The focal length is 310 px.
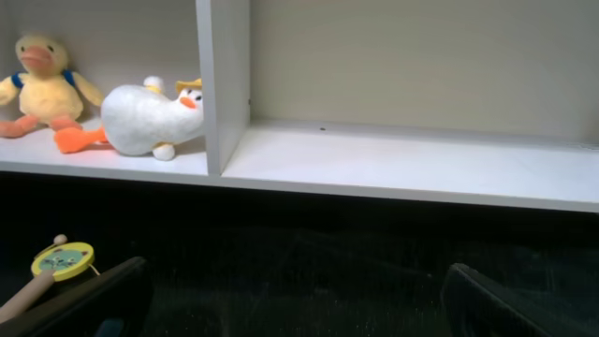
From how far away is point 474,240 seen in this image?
0.382 m

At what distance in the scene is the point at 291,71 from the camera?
448 millimetres

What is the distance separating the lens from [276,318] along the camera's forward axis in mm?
277

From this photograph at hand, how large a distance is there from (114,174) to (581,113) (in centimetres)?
64.2

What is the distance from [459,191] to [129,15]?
458mm

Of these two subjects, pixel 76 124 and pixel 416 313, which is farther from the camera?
pixel 76 124

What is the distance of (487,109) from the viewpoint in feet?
1.521

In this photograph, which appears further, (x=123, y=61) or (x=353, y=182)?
(x=123, y=61)

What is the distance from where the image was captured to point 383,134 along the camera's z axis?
0.449 metres

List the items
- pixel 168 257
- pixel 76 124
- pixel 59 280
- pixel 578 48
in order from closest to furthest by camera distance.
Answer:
pixel 59 280 < pixel 168 257 < pixel 76 124 < pixel 578 48

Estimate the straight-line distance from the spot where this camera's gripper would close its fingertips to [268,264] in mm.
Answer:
247

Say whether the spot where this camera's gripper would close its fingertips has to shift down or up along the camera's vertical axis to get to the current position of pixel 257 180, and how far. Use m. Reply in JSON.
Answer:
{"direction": "up", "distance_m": 0.022}

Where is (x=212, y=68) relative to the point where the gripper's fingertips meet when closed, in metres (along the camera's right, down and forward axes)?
(-0.074, -0.120, 0.167)

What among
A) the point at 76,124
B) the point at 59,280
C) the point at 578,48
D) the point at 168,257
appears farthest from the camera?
the point at 578,48

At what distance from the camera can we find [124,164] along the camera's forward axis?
0.321m

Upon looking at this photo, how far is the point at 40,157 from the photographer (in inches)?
12.83

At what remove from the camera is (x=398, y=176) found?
334mm

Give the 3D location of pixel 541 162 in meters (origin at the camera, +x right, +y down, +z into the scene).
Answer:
(0.316, -0.012, 0.395)

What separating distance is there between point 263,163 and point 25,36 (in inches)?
13.75

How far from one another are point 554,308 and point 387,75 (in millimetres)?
335

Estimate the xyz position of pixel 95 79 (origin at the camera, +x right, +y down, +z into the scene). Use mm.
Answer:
(-291, -133, 438)

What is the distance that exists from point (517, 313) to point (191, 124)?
31.3 centimetres

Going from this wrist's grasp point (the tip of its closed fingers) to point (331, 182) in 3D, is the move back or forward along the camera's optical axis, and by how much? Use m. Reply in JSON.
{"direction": "forward", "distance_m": 0.216}

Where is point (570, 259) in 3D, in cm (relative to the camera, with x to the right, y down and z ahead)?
(32.1, 10.4, 35.8)

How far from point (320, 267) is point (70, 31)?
45.2 centimetres

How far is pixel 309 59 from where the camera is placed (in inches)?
17.32

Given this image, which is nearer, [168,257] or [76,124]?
[168,257]
